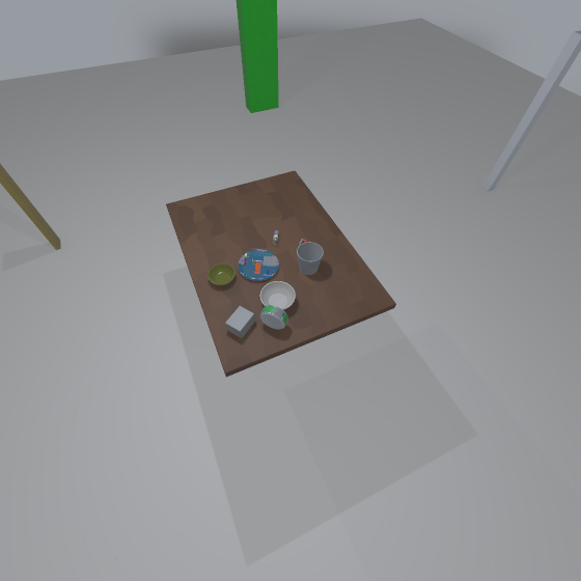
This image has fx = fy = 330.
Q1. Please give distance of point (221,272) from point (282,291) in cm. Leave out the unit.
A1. 23.5

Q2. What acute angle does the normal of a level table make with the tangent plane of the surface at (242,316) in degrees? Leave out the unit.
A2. 89

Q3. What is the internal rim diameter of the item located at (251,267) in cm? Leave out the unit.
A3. 14.4

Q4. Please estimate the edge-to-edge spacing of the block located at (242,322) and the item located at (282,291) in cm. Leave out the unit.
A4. 4.6

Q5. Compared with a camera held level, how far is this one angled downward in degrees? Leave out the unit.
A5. 54

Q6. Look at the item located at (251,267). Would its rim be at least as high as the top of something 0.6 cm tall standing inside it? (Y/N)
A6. Y

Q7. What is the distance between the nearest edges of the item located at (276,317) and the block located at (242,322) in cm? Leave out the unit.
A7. 1.8

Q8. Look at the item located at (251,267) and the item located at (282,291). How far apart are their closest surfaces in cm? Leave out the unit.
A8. 4.5

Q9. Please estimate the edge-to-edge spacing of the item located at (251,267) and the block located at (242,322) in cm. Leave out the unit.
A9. 13.0

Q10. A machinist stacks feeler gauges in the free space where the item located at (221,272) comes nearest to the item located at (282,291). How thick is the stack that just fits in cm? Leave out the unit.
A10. 11.4

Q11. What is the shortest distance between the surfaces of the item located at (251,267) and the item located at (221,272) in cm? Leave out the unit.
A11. 2.0

